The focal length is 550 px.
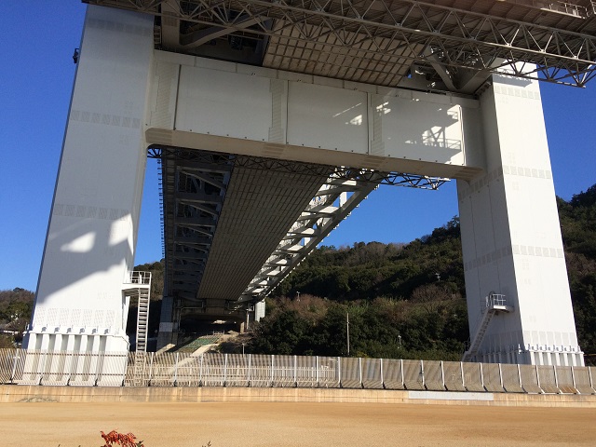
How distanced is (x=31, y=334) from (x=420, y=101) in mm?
22767

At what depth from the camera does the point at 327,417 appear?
545 inches

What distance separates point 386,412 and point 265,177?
23.9m

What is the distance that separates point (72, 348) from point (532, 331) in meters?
21.9

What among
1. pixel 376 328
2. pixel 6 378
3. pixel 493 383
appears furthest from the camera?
pixel 376 328

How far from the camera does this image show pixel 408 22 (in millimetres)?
25344

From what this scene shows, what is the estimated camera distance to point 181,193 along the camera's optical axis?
44625mm

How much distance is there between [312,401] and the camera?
22.6m

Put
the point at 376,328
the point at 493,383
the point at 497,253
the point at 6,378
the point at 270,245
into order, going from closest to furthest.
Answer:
the point at 6,378
the point at 493,383
the point at 497,253
the point at 270,245
the point at 376,328

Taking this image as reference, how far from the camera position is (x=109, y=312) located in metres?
23.3

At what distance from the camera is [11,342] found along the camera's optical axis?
229 feet

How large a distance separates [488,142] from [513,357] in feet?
39.0

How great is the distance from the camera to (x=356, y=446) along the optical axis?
8297mm

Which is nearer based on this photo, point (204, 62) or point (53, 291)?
point (53, 291)

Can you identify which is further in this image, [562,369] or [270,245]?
[270,245]

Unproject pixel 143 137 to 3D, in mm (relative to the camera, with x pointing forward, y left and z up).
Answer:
(26828, 7563, 4227)

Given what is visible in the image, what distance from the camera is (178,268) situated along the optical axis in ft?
230

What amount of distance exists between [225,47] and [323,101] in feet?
20.3

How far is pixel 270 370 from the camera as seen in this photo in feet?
78.8

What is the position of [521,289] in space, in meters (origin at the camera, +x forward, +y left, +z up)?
(28.25, -11.52, -3.39)

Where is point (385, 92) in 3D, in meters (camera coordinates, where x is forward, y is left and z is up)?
(30.19, -4.81, 7.22)

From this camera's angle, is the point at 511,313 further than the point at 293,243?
No

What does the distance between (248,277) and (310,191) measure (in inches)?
1354
